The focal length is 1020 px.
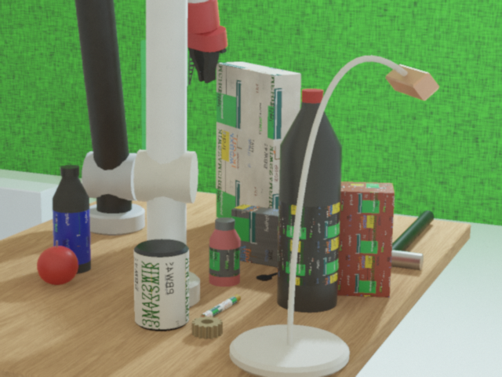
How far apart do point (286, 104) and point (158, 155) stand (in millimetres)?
363

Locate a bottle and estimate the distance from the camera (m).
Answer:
(224, 254), 1.540 m

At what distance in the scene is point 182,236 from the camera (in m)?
1.449

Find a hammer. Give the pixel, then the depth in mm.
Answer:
(408, 240), 1739 mm

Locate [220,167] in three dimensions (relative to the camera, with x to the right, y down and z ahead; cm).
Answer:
(-5.6, -3.8, 187.8)

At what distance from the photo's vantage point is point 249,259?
5.478 feet

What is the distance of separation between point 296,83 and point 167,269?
495mm

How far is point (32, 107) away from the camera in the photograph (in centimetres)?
532.6

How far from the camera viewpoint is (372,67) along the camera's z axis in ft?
14.992

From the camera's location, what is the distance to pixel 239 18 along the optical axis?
4770 mm

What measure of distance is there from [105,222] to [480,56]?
2920 mm

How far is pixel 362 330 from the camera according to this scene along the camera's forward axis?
1.383 m

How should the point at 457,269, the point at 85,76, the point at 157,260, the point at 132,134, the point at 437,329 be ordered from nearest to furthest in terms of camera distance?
1. the point at 157,260
2. the point at 85,76
3. the point at 437,329
4. the point at 457,269
5. the point at 132,134

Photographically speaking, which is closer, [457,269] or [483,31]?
[457,269]

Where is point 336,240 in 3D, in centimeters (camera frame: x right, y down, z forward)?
(12.1, 7.4, 144.3)

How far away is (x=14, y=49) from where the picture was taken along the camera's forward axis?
208.45 inches

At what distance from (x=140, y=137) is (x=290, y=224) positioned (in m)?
3.749

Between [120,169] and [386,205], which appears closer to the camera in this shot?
[386,205]

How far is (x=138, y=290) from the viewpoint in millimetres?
1366
